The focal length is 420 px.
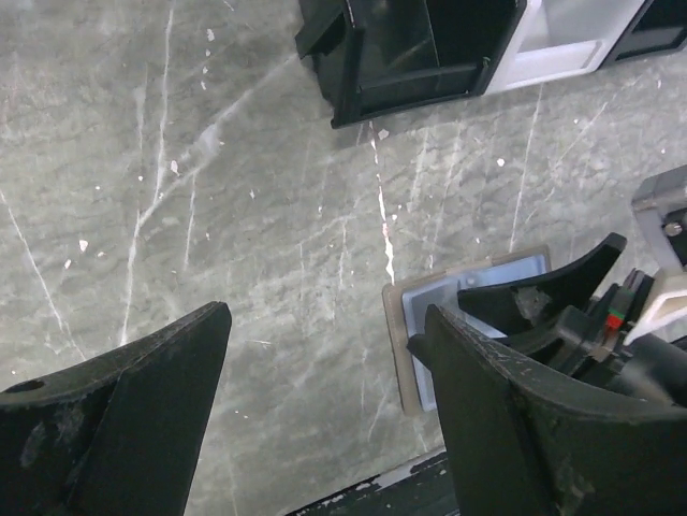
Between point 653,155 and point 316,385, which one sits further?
point 653,155

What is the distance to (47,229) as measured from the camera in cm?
22.8

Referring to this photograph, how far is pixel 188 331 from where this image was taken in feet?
0.39

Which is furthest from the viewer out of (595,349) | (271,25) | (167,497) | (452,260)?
(452,260)

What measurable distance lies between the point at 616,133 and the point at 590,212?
8.2 centimetres

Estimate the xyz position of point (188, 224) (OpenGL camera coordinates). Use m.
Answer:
(-0.094, 0.022, -0.256)

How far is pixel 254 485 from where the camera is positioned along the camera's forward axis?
0.29m

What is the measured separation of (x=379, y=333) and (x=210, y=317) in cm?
19.8

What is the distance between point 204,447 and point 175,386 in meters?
0.19

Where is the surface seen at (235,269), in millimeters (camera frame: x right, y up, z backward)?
(-69, -5, -270)

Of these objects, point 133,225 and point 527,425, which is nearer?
point 527,425

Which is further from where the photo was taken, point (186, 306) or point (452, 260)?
point (452, 260)

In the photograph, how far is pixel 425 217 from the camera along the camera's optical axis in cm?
32.4

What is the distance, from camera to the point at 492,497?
0.09 metres

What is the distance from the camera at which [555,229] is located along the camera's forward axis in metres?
0.38

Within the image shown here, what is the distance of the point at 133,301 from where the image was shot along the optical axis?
0.25 meters

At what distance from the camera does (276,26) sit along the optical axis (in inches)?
10.53

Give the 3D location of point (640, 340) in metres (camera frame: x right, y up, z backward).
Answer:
(0.155, -0.041, -0.217)

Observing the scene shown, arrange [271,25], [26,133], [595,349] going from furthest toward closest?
[271,25], [26,133], [595,349]

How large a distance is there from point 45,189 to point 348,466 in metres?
0.27

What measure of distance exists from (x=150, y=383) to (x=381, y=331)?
0.24m

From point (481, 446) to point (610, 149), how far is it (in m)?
0.41

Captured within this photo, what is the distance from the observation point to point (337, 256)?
0.30 m
